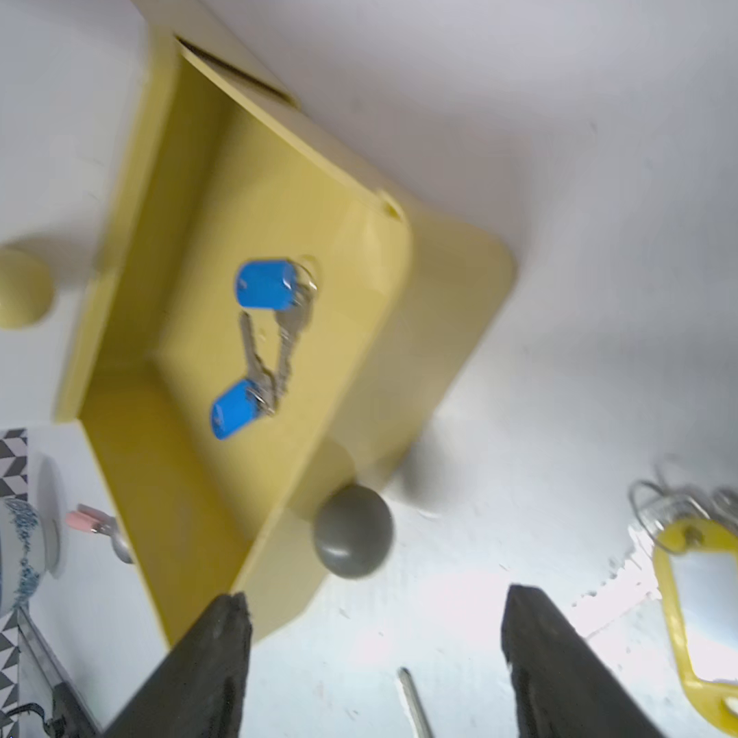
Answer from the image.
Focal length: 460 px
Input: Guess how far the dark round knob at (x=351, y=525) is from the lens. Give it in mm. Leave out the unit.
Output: 136
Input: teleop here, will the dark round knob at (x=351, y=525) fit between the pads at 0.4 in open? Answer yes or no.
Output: no
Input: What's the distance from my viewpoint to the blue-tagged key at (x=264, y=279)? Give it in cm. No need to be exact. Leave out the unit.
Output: 22
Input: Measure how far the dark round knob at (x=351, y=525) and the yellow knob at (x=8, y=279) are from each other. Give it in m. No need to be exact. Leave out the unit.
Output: 0.14
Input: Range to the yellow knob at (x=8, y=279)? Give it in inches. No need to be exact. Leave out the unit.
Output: 6
